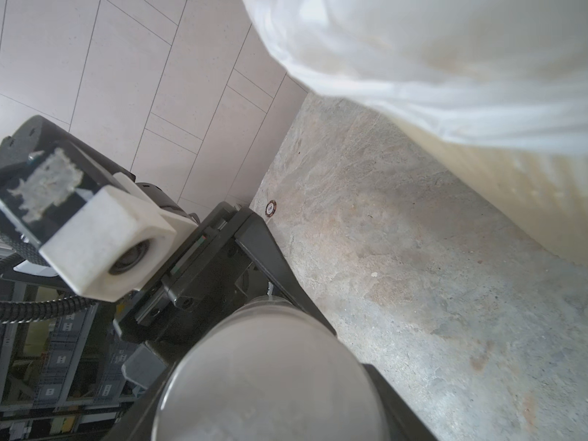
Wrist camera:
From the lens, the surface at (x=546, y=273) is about 9.6 in away.
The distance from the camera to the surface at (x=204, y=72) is 23.1 in.
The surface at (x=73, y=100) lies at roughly 20.0 in from the camera.
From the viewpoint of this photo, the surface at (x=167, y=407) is 2.9 in away.
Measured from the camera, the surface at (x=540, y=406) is 8.7 in away.
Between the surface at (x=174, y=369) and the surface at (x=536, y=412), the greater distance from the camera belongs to the surface at (x=536, y=412).
